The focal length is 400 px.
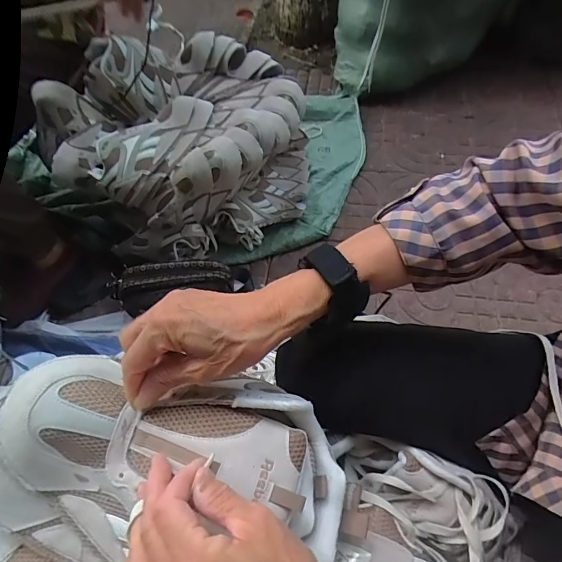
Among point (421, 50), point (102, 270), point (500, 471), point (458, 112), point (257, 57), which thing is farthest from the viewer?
point (458, 112)

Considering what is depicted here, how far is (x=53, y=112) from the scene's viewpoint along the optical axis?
71.4 cm

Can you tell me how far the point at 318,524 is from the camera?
0.980 ft

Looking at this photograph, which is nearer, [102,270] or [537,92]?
[102,270]

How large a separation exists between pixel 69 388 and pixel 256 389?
14.0 cm

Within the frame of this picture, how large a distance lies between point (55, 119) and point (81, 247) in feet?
0.956

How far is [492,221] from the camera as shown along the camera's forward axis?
27.4 cm

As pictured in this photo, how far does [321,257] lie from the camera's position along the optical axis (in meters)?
0.282

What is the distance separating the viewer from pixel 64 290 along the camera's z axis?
2.912 ft

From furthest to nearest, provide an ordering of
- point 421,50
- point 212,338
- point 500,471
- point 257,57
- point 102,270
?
1. point 421,50
2. point 102,270
3. point 257,57
4. point 500,471
5. point 212,338

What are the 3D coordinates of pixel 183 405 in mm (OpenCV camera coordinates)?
(-73, 94, 297)

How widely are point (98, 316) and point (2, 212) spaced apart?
0.274 m

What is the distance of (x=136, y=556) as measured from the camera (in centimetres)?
23.8

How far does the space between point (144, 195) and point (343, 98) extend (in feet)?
2.418

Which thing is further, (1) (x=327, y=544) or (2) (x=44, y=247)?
(2) (x=44, y=247)

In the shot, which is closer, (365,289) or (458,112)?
(365,289)

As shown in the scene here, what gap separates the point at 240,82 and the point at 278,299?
25.94 inches

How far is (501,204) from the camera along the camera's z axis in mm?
280

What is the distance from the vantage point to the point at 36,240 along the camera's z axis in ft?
2.580

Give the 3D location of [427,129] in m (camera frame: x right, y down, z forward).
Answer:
(0.419, -0.433, 1.130)

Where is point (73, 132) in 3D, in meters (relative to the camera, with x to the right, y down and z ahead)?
(-0.393, -0.283, 0.750)

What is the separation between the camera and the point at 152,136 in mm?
712

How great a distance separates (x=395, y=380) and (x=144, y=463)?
21.7 centimetres
